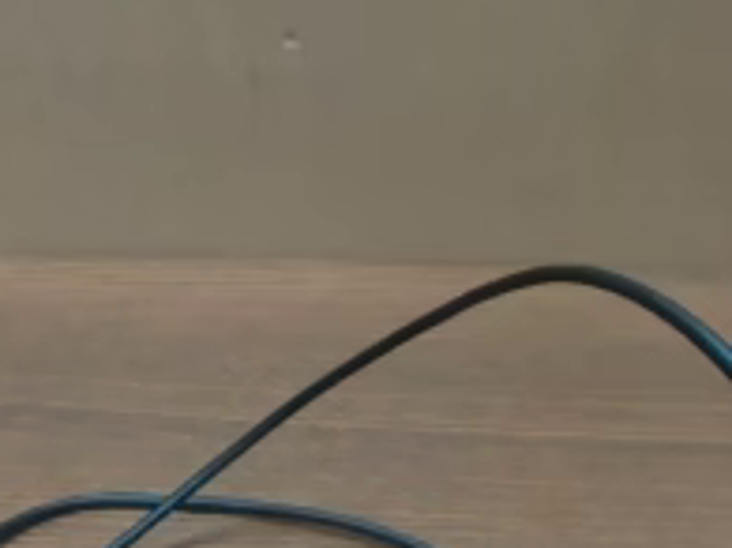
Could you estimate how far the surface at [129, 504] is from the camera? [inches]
16.9

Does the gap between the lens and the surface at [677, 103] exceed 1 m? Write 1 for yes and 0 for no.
0

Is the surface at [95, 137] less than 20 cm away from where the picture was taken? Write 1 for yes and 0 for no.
0

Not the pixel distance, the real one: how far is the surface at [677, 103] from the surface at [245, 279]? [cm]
22.8

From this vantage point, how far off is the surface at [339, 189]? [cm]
62.7

